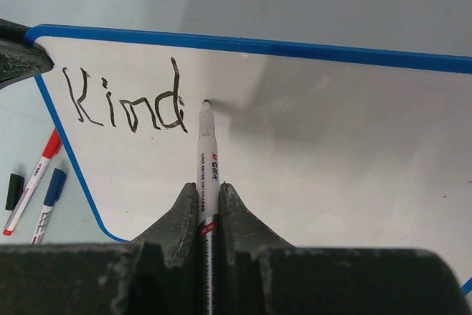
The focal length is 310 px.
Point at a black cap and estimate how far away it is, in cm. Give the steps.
Location: (16, 181)
Edges: (11, 210), (18, 174)
Apparent size = √((18 - 11)² + (210 - 174)²) = 37 px
True size ≈ 4.1 cm
Depth = focal length · true size / apparent size = 310 · 4.1 / 37 = 34.4 cm
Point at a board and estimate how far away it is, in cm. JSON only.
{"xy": [364, 134], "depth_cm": 16.4}
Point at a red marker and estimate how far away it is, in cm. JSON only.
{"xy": [45, 156], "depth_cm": 35.2}
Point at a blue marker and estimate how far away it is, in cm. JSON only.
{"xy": [58, 178], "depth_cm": 34.8}
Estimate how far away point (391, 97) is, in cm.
14.8
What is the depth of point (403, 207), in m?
0.187
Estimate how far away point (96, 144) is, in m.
0.224
